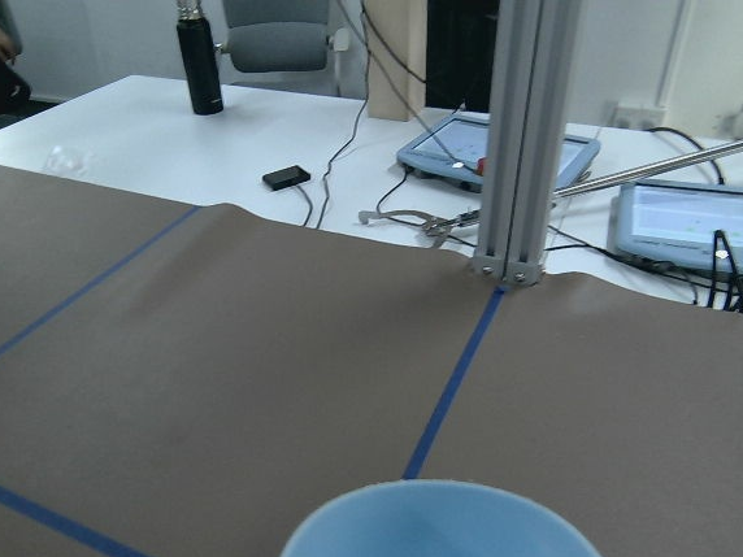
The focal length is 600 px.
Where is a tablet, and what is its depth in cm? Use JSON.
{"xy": [704, 221], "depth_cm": 81.5}
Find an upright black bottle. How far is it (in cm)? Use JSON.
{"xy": [199, 59], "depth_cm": 112.7}
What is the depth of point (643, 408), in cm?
46.6
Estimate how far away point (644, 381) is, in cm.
48.8
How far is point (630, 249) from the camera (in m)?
0.774
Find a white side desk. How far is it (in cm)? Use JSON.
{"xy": [133, 117], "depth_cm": 119.7}
